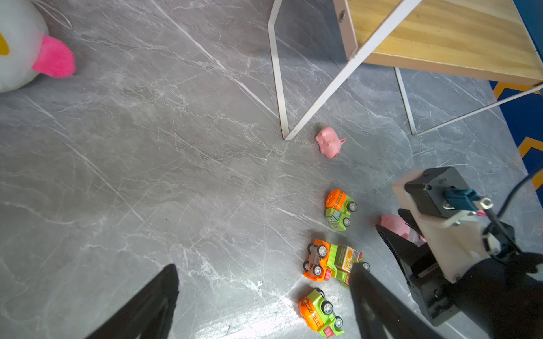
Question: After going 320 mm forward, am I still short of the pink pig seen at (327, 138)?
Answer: No.

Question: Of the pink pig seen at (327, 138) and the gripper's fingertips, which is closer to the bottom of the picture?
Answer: The gripper's fingertips.

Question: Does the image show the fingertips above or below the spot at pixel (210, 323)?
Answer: Above.

